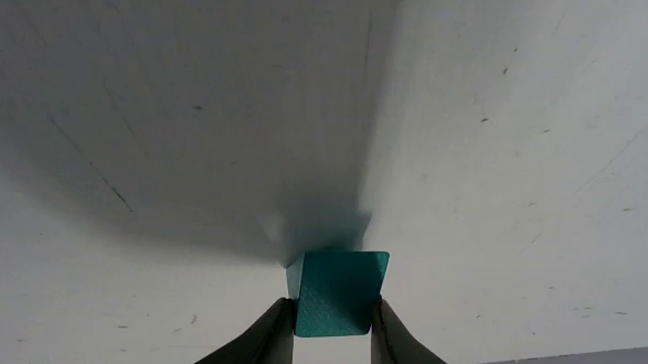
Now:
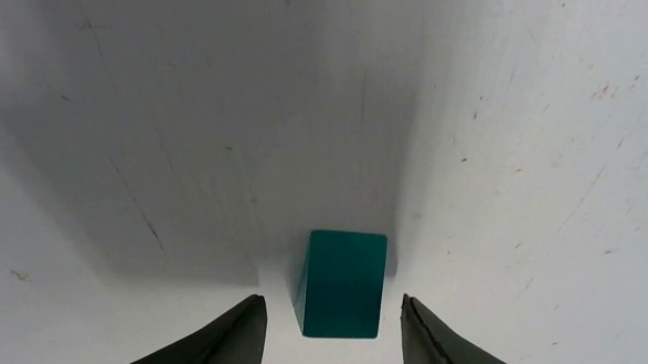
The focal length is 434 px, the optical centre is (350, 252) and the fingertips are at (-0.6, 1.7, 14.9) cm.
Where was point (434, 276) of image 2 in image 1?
[436, 233]
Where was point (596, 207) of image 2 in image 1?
[625, 168]
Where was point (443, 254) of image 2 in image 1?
[448, 213]
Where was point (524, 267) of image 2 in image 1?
[534, 224]
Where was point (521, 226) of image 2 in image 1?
[538, 187]
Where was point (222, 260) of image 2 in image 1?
[202, 224]
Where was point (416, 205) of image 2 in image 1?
[424, 167]
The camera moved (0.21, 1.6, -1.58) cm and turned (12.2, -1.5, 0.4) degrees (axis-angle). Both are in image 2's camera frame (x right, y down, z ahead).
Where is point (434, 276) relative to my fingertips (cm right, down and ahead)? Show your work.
Match in image 1: (436, 233)
Lens distortion: small
Corrected for the turn = (436, 233) rotated by (-12.2, 1.5, -0.4) degrees = (449, 326)
Disparity in y = 326 - 276 = 50 px
Pixels from centre = 326 - 252 = 74 px
Depth = (focal length × move down - pixels from centre × move ahead) / disparity = (434 × 1.6 - 74 × (-1.58)) / 50 = (694.4 - (-116.92)) / 50 = 811.32 / 50 = 16.2 cm
Right of the camera = (x - centre x) × depth / focal length = (434 - 350) × 16.2 / 434 = 3.1 cm
Down from the camera = (y - centre y) × depth / focal length = (276 - 252) × 16.2 / 434 = 0.9 cm
From the fingertips = (right, down, depth) - fingertips = (3.1, 0.9, 16.2) - (-0.6, 1.7, 14.9) = (3.7, -0.8, 1.3) cm
Between the fingers? maybe
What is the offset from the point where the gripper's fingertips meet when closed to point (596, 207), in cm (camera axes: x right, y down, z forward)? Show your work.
Match in image 1: (625, 168)
Lens distortion: small
Corrected for the turn = (625, 168) rotated by (-12.2, 1.5, -0.4) degrees = (636, 259)
Disparity in y = 259 - 207 = 52 px
Pixels from centre = 259 - 252 = 7 px
Depth = (focal length × move down - pixels from centre × move ahead) / disparity = (434 × 1.6 - 7 × (-1.58)) / 52 = (694.4 - (-11.06)) / 52 = 705.46 / 52 = 13.6 cm
Right of the camera = (x - centre x) × depth / focal length = (596 - 350) × 13.6 / 434 = 7.7 cm
Down from the camera = (y - centre y) × depth / focal length = (207 - 252) × 13.6 / 434 = -1.4 cm
From the fingertips = (right, down, depth) - fingertips = (7.7, -1.4, 13.6) - (-0.6, 1.7, 14.9) = (8.3, -3.1, -1.3) cm
Between the fingers? no
